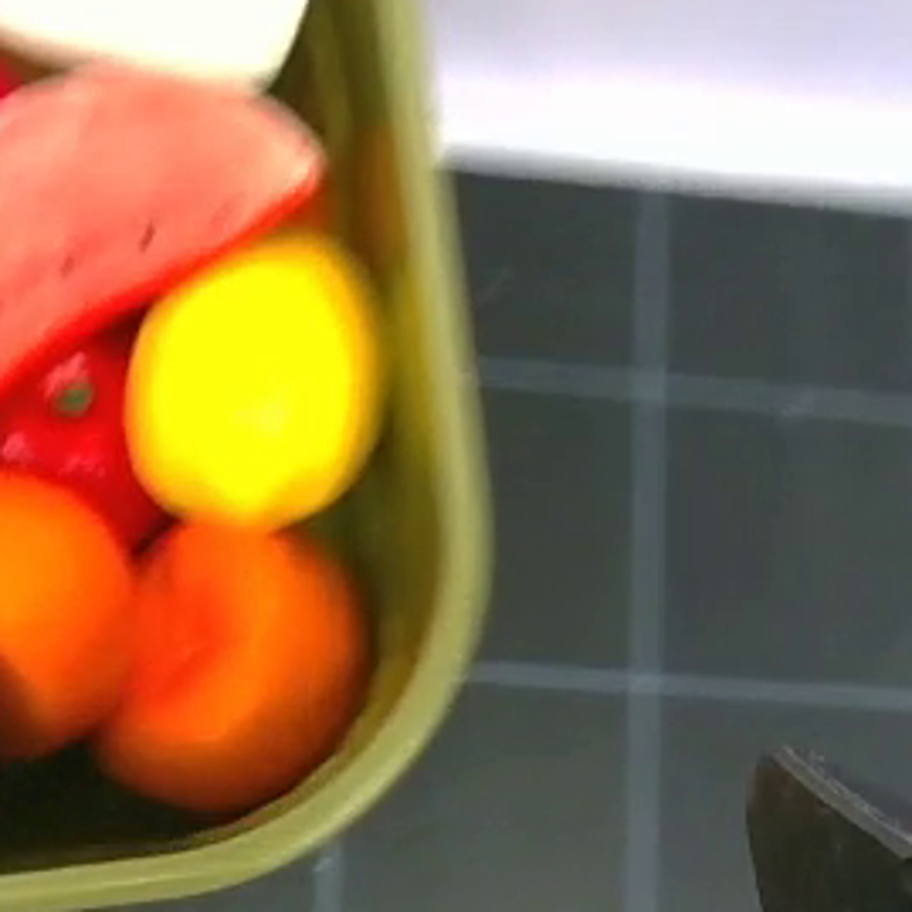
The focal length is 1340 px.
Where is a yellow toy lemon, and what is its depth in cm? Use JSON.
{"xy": [259, 361], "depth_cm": 32.2}
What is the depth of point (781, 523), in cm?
47.3
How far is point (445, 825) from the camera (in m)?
0.44
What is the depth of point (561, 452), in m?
0.47
